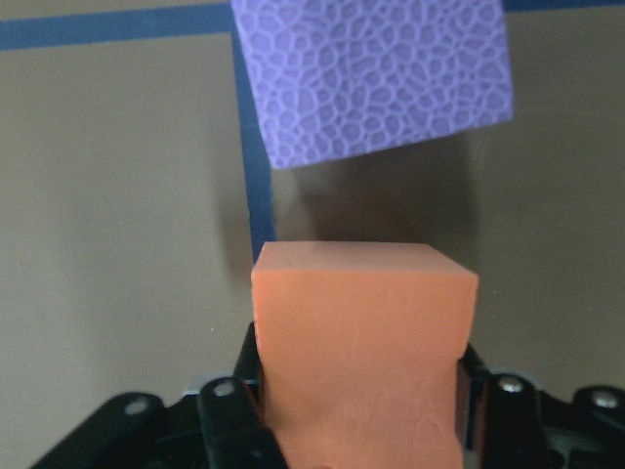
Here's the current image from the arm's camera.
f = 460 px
Estimate the real-world distance between the orange block seen at (x=361, y=303) and point (x=327, y=251). Reply in plain English.
The Euclidean distance from the orange block seen at (x=361, y=303) to point (x=327, y=251) measures 3.4 cm.
In this image, which is closer: the purple block seen at (x=371, y=78) or the orange block seen at (x=361, y=303)? Reply in plain English.
When the purple block seen at (x=371, y=78) and the orange block seen at (x=361, y=303) are compared by distance to the camera, the closer is the purple block.
How far would I have to move to get from point (x=255, y=374) to the purple block seen at (x=371, y=78) in a straight line? Reply in plain English.
Between point (x=255, y=374) and the purple block seen at (x=371, y=78), the distance is 8.1 cm.
how far away is point (x=363, y=386) from the camera in this shot
Reply in plain English.
Point (x=363, y=386) appears at a camera distance of 13.0 cm.
Depth ordering question: point (x=10, y=207) in front of point (x=327, y=251) relative to the camera?
no
Which has more distance from the camera: point (x=230, y=25) or point (x=348, y=395)? Reply in plain English.
Comparing point (x=348, y=395) with point (x=230, y=25), the object at greater depth is point (x=230, y=25).
Give the 3D distance separating point (x=363, y=386) and point (x=230, y=25). Reply in plain English.
As the crow flies, point (x=363, y=386) to point (x=230, y=25) is 13.0 cm.
